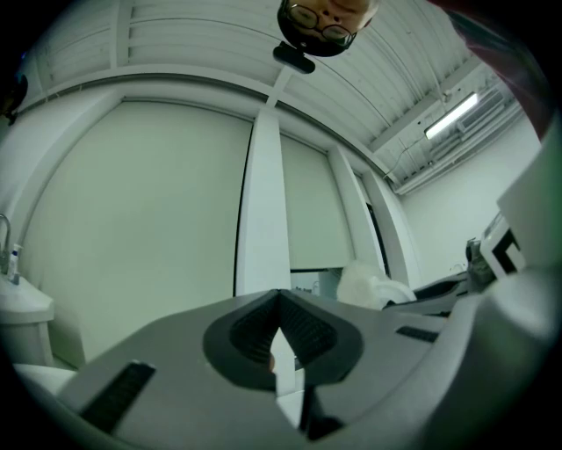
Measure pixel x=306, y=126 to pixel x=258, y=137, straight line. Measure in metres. 0.766 metres
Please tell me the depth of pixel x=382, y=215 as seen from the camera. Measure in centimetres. 156.3 centimetres
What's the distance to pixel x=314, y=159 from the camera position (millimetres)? 1379 millimetres
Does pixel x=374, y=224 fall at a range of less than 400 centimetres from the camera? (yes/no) yes
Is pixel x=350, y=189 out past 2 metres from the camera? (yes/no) no
